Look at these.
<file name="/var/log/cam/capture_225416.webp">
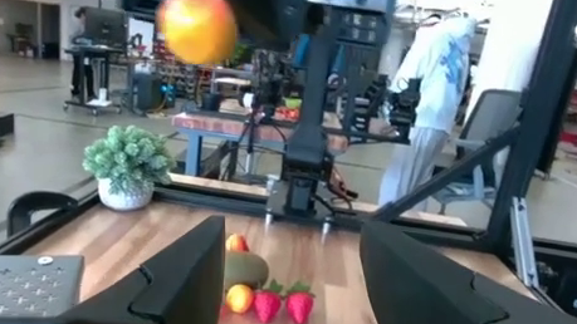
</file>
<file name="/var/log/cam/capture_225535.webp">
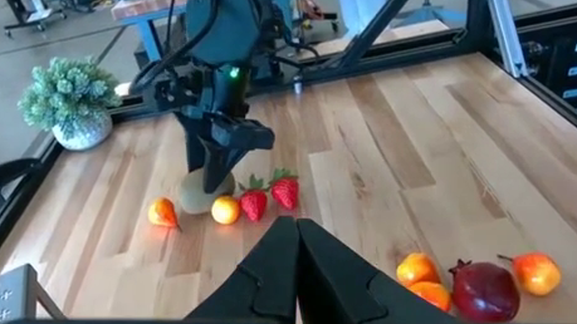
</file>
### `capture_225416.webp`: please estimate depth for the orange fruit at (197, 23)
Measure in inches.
6.8 inches.

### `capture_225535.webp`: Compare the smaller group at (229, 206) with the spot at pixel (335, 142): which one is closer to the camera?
The smaller group at (229, 206).

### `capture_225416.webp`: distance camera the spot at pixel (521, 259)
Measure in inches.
27.4 inches.

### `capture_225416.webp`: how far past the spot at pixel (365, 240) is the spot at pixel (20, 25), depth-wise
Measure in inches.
190.5 inches.

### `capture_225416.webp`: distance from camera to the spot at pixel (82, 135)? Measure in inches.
185.2 inches.

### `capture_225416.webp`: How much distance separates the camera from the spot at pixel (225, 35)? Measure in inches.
7.1 inches.

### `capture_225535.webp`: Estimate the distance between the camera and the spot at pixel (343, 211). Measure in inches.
17.9 inches.

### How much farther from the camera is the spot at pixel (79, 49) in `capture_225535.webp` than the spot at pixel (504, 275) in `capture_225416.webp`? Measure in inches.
134.4 inches.

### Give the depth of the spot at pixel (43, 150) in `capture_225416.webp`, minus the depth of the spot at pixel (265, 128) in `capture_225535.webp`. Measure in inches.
140.6 inches.

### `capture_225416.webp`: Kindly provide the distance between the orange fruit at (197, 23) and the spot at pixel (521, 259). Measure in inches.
27.9 inches.

